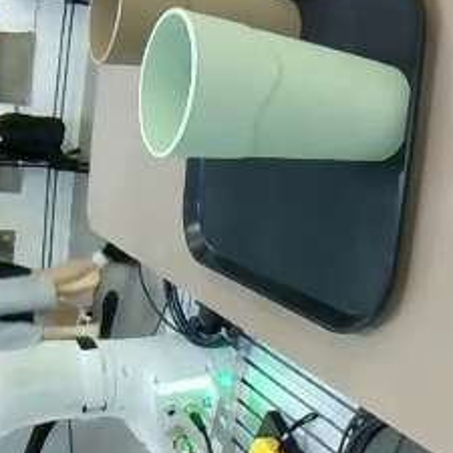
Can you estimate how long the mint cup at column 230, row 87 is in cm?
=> Roughly 17 cm.
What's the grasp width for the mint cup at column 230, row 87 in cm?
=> Roughly 7 cm.
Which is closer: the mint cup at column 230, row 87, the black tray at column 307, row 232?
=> The mint cup.
